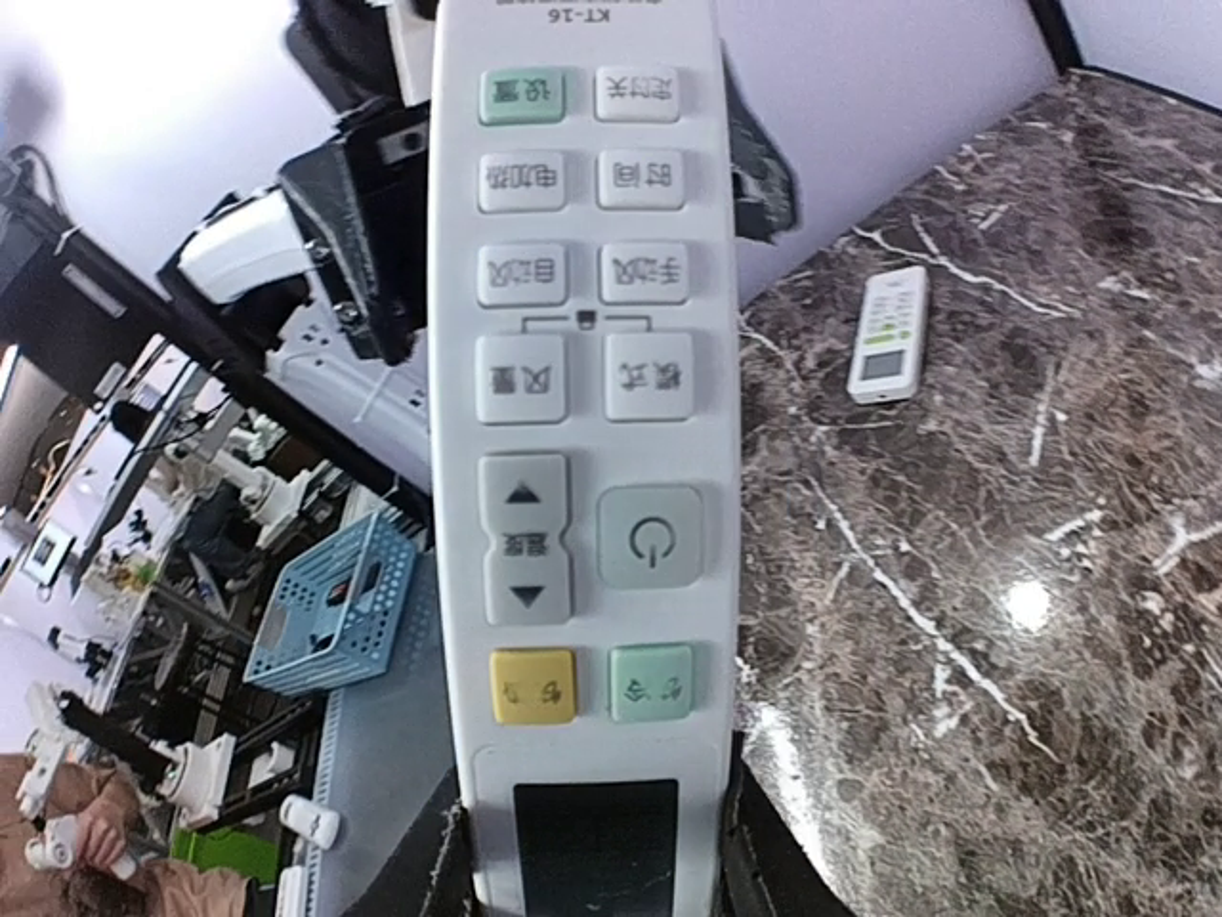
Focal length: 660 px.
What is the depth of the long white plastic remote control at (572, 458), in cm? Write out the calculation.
Real size ≈ 3.7 cm
Edge pixels: (432, 458), (739, 458)
Apparent size = 739 - 432 = 307 px
Depth = focal length × real size / apparent size = 660 × 3.7 / 307 = 8.0 cm
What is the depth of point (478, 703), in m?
0.079
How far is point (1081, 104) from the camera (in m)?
0.467
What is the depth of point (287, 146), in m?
0.563
